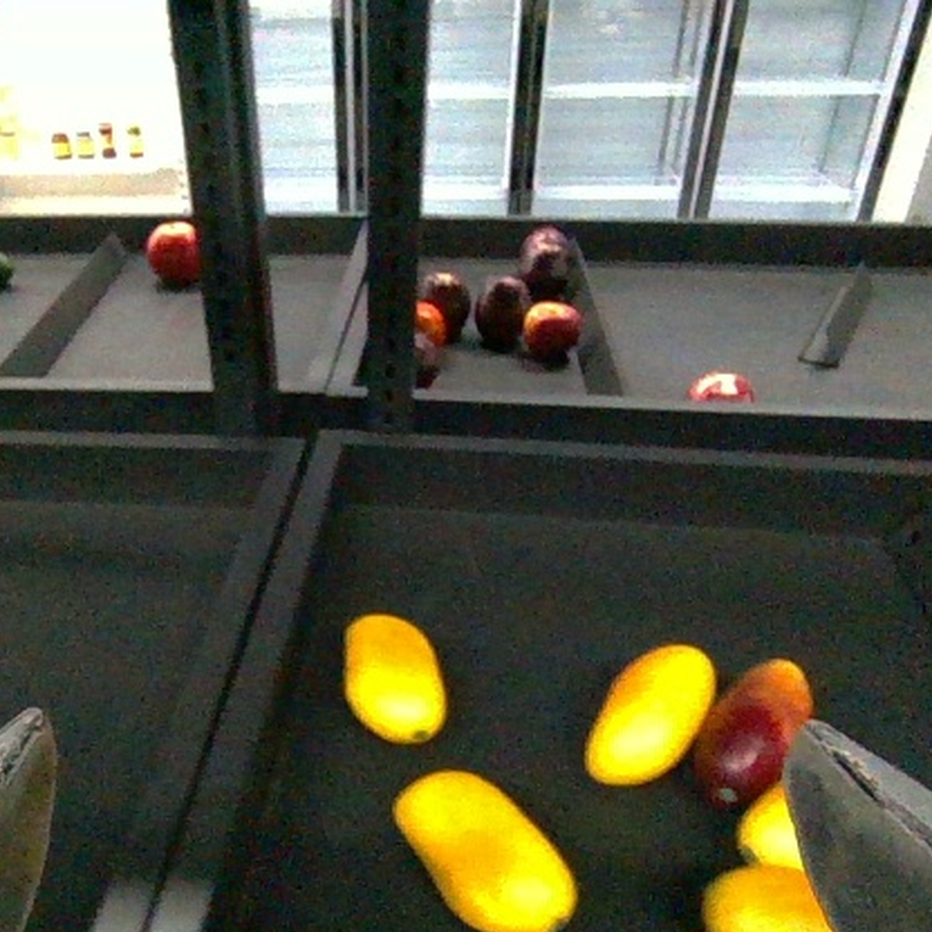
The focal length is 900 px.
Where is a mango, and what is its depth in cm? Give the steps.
Pixel: (662, 695)
Endpoints: (608, 695), (692, 737)
Size in the image = √((692 - 608)² + (737 - 695)²) = 94 px
True size ≈ 5.8 cm
Distance = focal length · true size / size in the image = 900 · 5.8 / 94 = 55.5 cm
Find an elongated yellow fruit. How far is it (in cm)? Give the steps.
Pixel: (496, 872)
Endpoints: (442, 895), (528, 817)
Size in the image = √((528 - 442)² + (895 - 817)²) = 116 px
True size ≈ 6.7 cm
Distance = focal length · true size / size in the image = 900 · 6.7 / 116 = 52.0 cm
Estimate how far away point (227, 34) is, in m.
0.673
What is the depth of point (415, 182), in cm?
73.2
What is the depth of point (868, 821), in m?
0.085
